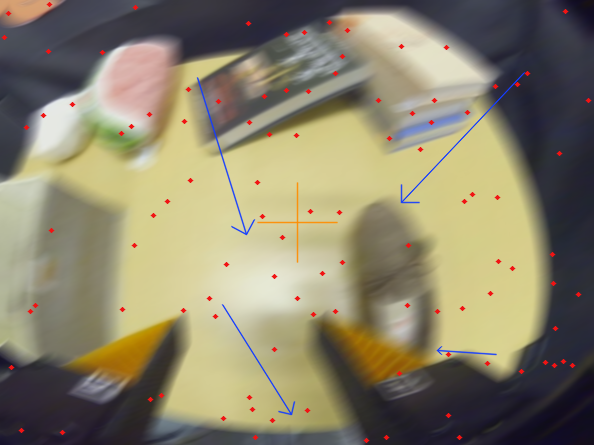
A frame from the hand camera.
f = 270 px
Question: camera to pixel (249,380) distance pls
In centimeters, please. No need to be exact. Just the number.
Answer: 28

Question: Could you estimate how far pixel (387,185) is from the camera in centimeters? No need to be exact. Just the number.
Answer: 36

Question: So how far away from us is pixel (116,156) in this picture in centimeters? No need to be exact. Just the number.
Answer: 40

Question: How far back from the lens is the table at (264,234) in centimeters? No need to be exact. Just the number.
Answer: 35

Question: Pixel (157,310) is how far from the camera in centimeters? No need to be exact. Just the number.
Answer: 31

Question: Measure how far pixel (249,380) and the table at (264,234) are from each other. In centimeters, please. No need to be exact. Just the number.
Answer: 22

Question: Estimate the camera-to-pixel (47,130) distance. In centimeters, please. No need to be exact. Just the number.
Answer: 31

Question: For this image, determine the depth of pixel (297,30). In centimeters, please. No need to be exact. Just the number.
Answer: 34

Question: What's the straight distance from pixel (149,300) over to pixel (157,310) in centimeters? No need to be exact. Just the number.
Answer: 2

